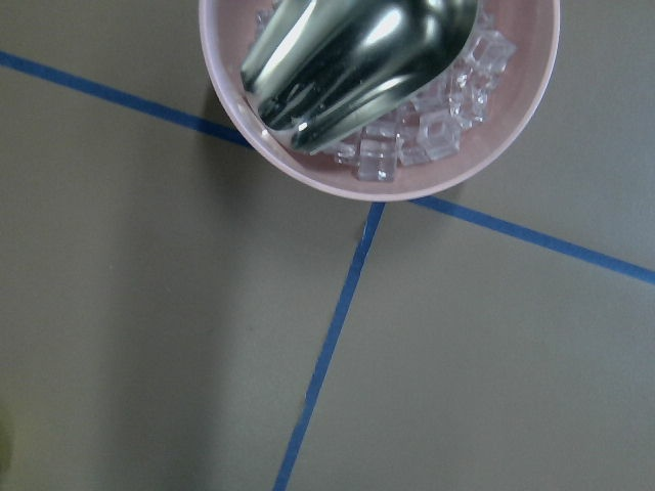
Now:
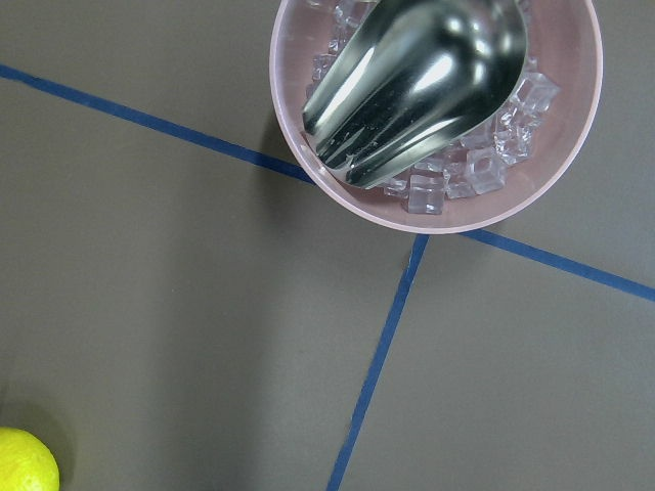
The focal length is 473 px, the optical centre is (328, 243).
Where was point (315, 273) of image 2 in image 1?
[265, 247]
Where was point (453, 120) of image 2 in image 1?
[405, 78]
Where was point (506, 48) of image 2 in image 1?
[458, 1]
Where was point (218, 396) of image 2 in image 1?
[165, 377]
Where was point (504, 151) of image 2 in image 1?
[459, 115]
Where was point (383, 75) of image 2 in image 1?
[328, 29]
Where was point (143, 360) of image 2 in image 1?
[82, 342]
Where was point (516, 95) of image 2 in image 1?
[471, 54]
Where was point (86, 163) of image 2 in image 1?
[9, 129]
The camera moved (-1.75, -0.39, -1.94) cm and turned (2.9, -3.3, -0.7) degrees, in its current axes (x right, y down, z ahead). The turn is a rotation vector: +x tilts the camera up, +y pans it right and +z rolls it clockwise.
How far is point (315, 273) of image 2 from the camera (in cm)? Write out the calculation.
In image 1: (265, 247)
Lens distortion: small
With the camera's turn undone = (265, 247) rotated by (-2.9, 3.3, 0.7) degrees = (292, 270)
Disparity in x = 292 - 315 = -23 px
Pixels from centre = 292 - 328 = -36 px
Depth = (focal length × move right - pixels from centre × move ahead) / disparity = (473 × (-1.75) - (-36) × (-1.94)) / (-23) = (-827.75 - 69.84) / (-23) = -897.59 / (-23) = 39.0 cm
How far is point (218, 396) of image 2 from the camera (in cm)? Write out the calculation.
In image 1: (165, 377)
Lens distortion: small
With the camera's turn undone = (165, 377) rotated by (-2.9, 3.3, 0.7) degrees = (191, 399)
Disparity in x = 191 - 218 = -27 px
Pixels from centre = 191 - 328 = -137 px
Depth = (focal length × move right - pixels from centre × move ahead) / disparity = (473 × (-1.75) - (-137) × (-1.94)) / (-27) = (-827.75 - 265.78) / (-27) = -1093.53 / (-27) = 40.5 cm
